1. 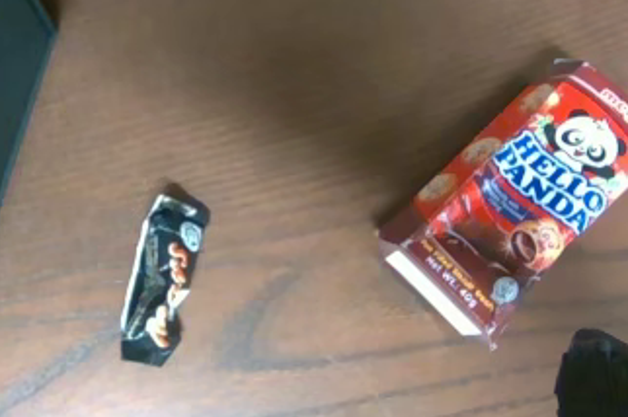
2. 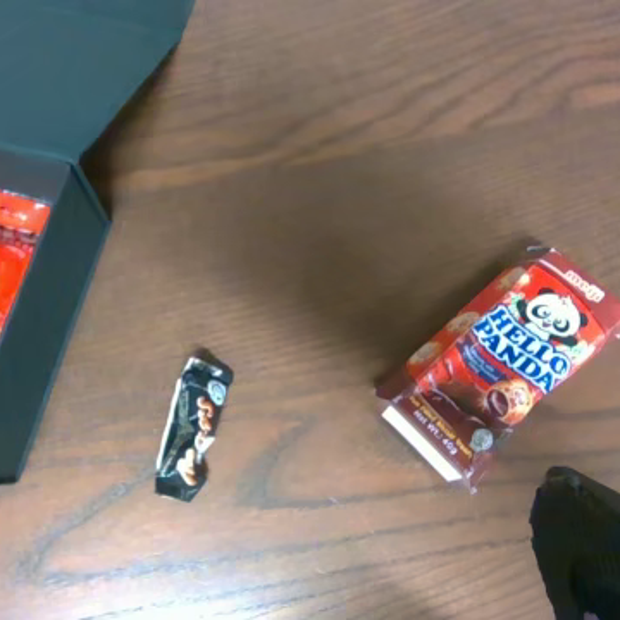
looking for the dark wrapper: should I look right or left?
Left.
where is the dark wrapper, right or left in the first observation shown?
Left.
